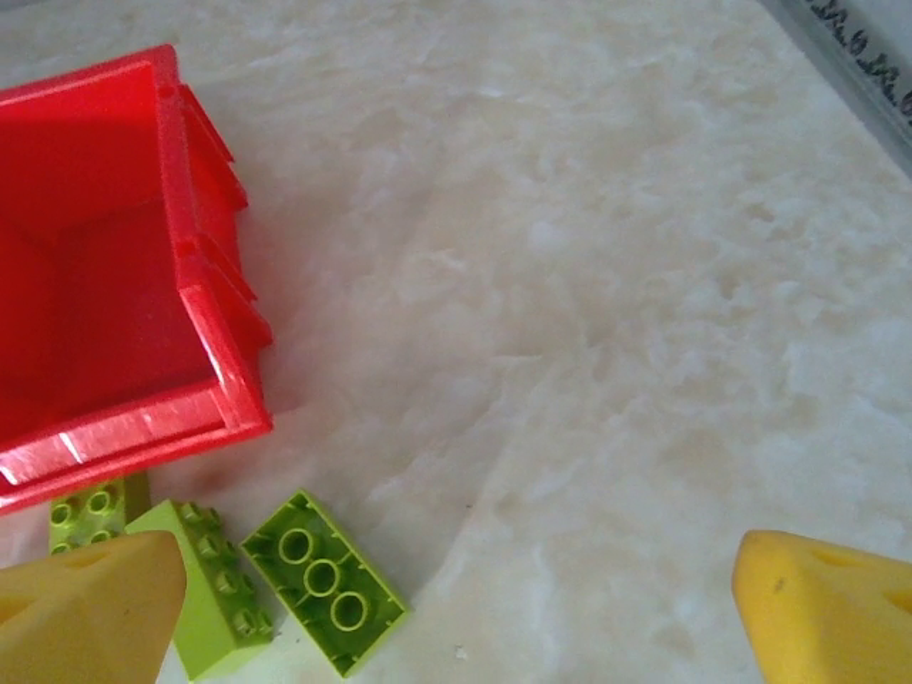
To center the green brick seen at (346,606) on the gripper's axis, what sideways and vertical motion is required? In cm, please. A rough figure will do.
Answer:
left: 4; down: 11
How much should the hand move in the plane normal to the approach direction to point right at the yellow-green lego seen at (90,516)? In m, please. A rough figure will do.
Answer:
left: 0.15; down: 0.09
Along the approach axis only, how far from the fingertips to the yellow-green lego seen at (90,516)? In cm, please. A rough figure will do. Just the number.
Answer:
11
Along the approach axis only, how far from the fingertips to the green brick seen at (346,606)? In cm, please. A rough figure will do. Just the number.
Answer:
8
